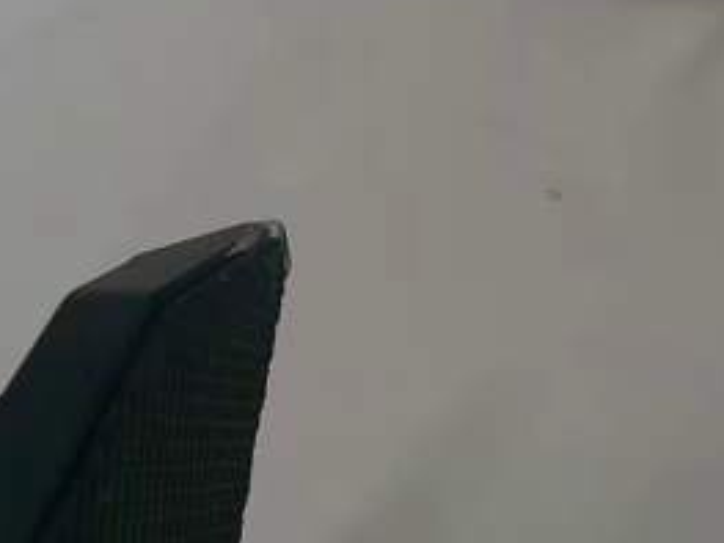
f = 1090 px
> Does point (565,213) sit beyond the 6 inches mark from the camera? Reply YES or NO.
YES.
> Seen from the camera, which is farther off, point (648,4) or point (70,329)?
Point (648,4).
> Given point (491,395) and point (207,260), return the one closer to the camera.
Point (207,260).
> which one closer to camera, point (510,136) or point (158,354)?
Point (158,354).
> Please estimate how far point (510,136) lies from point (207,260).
7.3 inches.
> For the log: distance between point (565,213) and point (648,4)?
3.7 inches.
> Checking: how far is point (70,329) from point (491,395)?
5.5 inches.
